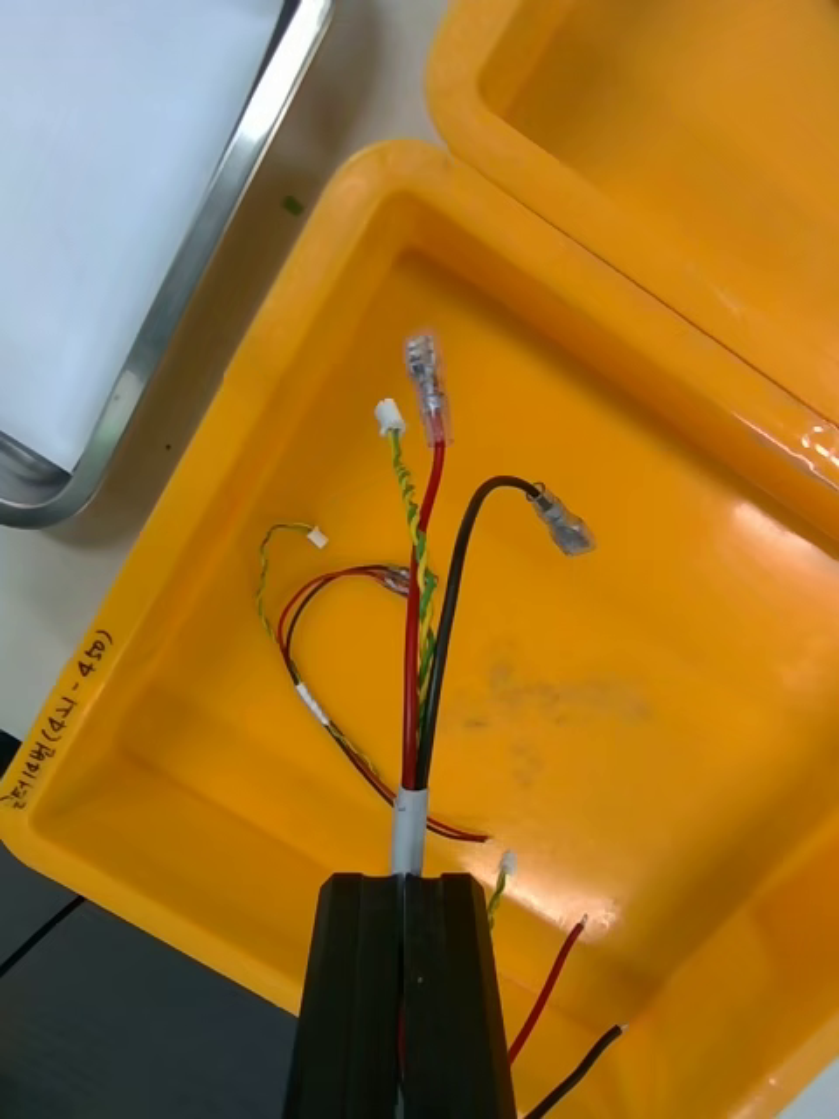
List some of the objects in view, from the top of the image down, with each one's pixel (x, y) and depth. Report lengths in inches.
1. yellow plastic tray: [691, 147], 10.0 in
2. metal tray: [34, 490], 11.4 in
3. yellow plastic tray: [647, 719], 12.4 in

